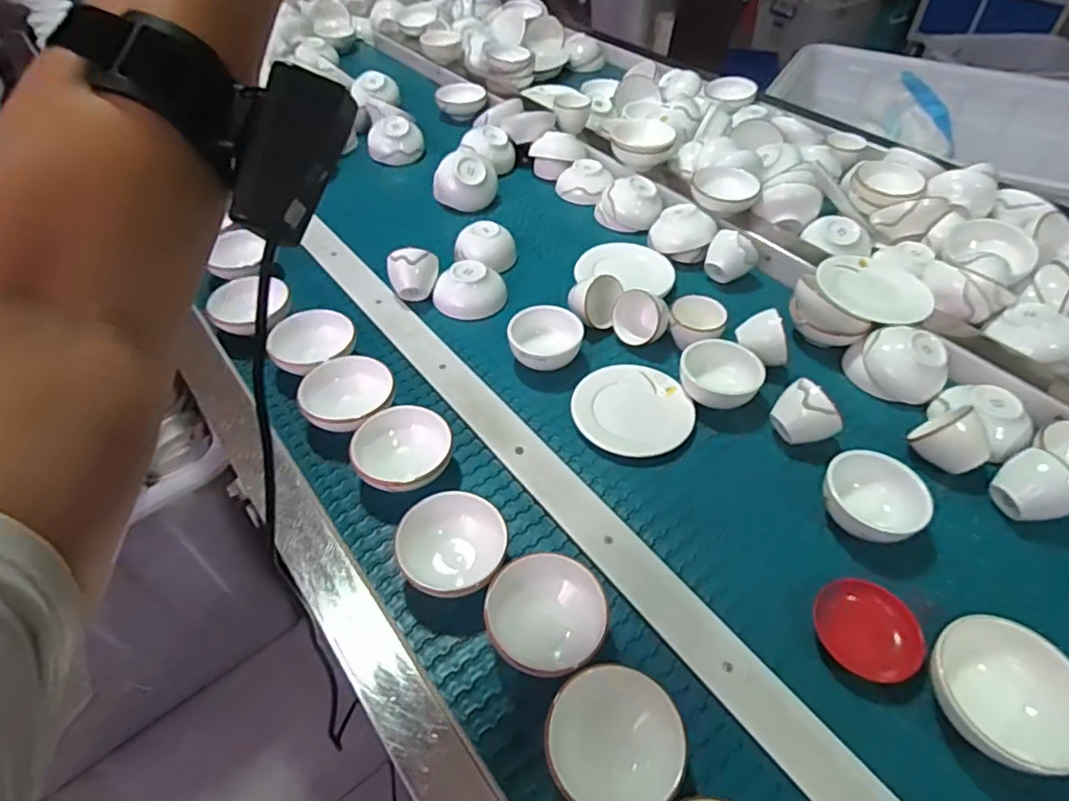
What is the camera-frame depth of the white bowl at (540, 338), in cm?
80.6
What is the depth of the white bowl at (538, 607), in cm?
56.7
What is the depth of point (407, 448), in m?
0.66
